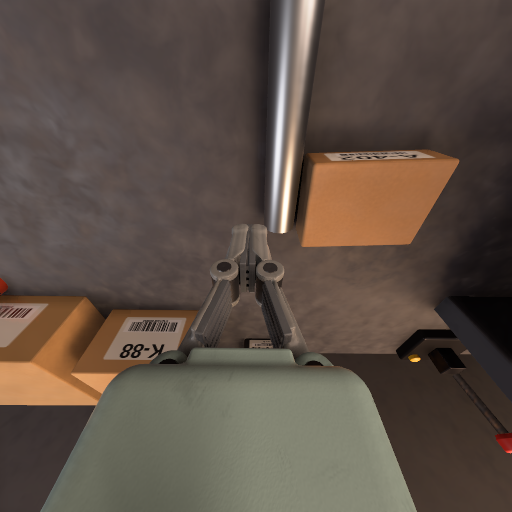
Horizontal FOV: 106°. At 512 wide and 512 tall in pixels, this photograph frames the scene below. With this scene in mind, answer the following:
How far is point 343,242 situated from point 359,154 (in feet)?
0.414

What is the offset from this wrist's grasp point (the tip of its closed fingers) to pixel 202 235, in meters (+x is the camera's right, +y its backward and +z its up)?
(-0.099, -0.238, 0.034)

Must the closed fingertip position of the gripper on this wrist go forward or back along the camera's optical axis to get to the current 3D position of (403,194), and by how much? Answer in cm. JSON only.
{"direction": "forward", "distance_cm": 12.4}

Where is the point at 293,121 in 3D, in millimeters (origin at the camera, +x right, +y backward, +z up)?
(42, -217, 151)

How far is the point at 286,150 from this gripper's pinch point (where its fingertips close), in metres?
0.163

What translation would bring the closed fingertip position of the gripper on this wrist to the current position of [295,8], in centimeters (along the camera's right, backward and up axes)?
(3.9, -2.9, 20.7)

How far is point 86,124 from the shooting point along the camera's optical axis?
0.850 feet

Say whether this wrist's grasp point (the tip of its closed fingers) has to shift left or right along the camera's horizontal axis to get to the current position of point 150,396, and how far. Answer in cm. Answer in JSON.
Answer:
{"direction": "left", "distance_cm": 2.0}

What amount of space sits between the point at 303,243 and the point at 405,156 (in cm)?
17.1

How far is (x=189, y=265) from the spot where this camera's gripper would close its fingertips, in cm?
32.2

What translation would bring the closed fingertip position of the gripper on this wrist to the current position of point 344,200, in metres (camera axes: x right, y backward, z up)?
(0.127, -0.130, 0.071)

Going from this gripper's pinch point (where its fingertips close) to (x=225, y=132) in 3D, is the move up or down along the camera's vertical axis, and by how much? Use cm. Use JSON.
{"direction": "up", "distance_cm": 16.4}

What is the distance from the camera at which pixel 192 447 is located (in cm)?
4.0

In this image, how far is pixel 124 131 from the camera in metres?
0.264

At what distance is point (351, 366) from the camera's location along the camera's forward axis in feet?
2.812

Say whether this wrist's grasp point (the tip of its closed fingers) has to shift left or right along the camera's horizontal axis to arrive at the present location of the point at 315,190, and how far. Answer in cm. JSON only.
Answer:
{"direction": "right", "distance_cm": 8.4}

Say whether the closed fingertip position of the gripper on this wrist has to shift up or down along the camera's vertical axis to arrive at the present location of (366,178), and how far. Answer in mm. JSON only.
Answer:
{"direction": "up", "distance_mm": 94}

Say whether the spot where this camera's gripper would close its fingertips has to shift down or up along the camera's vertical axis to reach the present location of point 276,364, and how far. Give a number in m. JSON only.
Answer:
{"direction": "down", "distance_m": 0.037}

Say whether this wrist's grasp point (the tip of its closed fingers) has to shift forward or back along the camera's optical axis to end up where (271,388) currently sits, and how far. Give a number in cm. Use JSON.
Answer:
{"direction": "back", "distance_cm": 8.8}

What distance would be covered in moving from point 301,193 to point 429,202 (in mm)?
175
